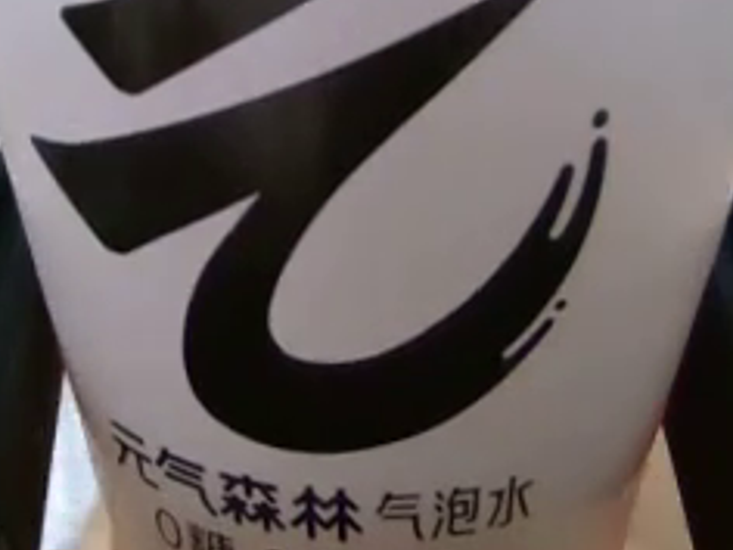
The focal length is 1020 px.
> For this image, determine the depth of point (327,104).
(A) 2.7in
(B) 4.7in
(A)
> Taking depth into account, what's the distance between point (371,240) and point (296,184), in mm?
7mm
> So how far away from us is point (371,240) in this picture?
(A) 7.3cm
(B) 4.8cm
(A)
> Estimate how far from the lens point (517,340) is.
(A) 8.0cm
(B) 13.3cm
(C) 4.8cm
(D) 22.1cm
(A)
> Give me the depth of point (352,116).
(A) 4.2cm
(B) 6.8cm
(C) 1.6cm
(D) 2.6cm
(B)
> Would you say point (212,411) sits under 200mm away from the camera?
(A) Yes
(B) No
(A)
